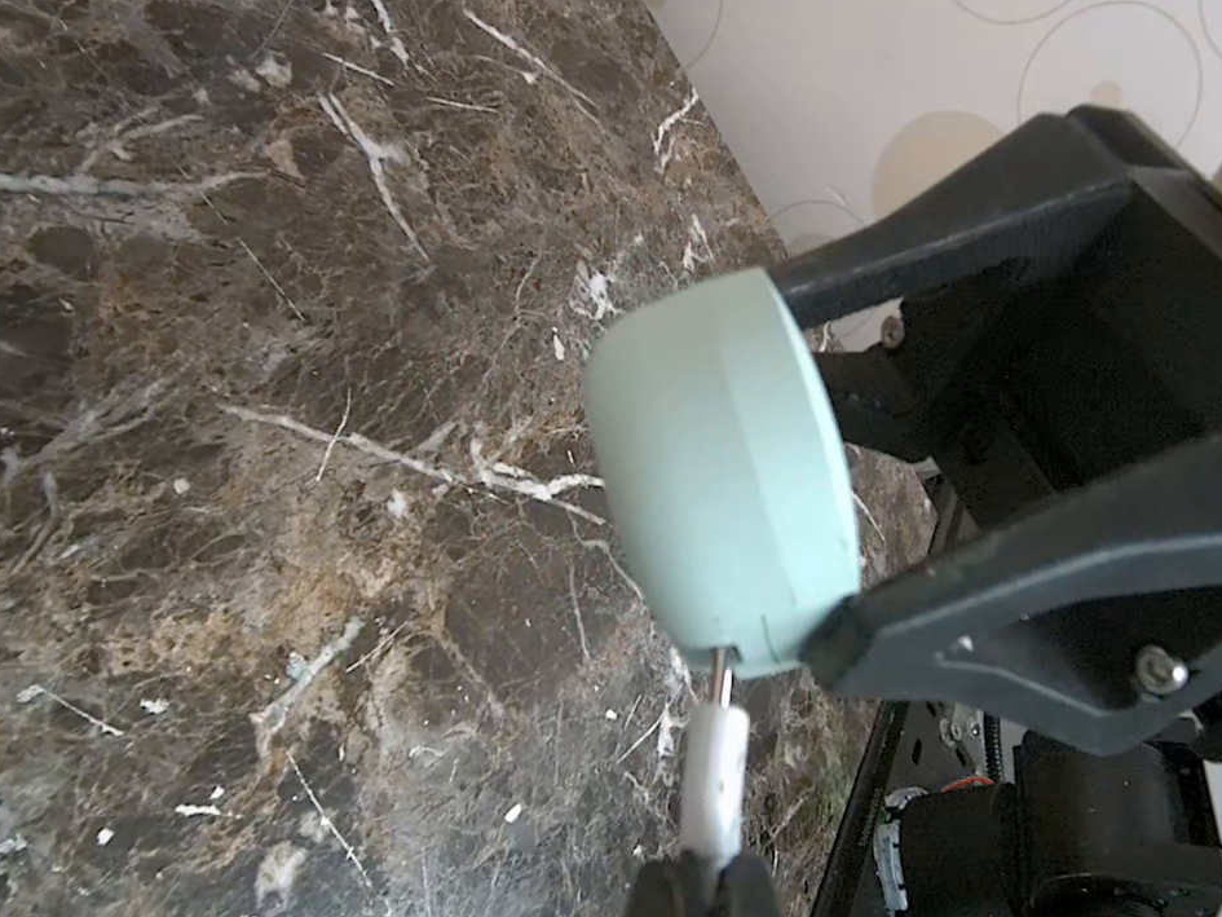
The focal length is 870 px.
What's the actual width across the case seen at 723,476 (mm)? 27 mm
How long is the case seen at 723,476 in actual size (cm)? 4.5 cm
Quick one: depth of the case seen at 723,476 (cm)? 9.6 cm
